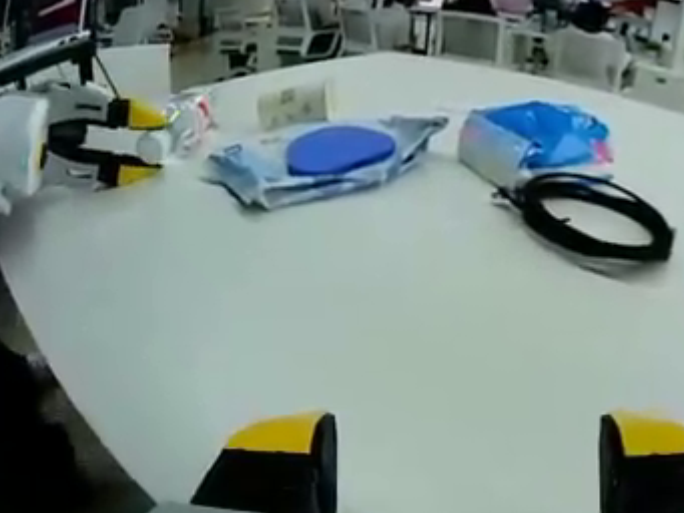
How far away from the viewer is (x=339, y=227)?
30.2 cm

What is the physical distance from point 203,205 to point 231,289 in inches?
4.70

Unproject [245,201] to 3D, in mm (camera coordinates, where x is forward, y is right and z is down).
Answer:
(321, -75, -41)

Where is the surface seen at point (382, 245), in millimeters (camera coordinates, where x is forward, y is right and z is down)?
(282, 27, -7)

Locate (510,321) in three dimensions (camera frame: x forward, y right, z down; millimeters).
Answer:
(212, 89, 36)

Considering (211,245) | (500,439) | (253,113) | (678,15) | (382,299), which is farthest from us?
(678,15)

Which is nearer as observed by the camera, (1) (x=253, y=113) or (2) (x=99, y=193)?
(2) (x=99, y=193)

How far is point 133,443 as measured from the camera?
15.7 centimetres

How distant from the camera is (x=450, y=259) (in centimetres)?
26.5

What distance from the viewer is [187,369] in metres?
0.193

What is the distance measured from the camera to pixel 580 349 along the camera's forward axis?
7.47 inches

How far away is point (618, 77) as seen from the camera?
7.072 feet

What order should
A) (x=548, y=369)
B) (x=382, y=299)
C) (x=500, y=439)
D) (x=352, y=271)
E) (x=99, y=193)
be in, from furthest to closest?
(x=99, y=193) → (x=352, y=271) → (x=382, y=299) → (x=548, y=369) → (x=500, y=439)

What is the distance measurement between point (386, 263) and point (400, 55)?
109.0 centimetres

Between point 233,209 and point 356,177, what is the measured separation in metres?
0.106

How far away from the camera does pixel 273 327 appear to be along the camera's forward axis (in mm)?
218

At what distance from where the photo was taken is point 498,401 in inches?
6.69

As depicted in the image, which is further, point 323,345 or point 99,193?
point 99,193

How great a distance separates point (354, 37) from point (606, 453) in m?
3.498

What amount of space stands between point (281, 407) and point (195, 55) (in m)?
5.698

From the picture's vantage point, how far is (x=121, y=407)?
17.2 cm

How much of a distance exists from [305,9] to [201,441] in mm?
3880
